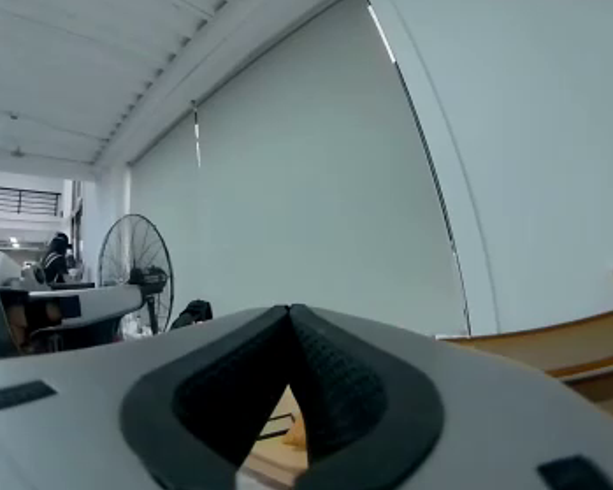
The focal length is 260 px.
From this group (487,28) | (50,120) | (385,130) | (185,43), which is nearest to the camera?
(487,28)

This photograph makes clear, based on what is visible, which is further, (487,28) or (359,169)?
(359,169)

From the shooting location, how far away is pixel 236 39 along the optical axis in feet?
4.783

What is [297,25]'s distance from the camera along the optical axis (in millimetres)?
1345

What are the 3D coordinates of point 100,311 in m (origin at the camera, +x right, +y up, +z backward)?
(-0.184, -0.070, -0.211)

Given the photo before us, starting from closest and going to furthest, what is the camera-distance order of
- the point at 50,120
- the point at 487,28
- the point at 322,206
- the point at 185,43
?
the point at 487,28, the point at 322,206, the point at 185,43, the point at 50,120

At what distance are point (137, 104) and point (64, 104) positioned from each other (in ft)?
2.711

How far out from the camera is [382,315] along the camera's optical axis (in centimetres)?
126.5

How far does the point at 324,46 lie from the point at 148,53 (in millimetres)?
1572

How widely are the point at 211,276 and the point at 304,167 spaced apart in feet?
3.758

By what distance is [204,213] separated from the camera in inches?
79.66

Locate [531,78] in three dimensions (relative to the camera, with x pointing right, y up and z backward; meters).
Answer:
(0.798, 0.523, -0.647)

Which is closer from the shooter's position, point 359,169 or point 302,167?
point 359,169

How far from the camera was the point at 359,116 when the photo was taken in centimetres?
121.6

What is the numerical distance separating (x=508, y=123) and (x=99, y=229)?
4.507 meters

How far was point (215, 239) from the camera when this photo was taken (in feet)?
6.417

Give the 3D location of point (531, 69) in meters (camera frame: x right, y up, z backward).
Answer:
(0.804, 0.556, -0.638)

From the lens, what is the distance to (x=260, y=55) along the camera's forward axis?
155.5cm

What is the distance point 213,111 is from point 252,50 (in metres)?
0.598

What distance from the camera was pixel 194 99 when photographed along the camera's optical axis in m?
2.012

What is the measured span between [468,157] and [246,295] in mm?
1505

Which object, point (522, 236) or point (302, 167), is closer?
point (522, 236)

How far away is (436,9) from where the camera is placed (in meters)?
0.767
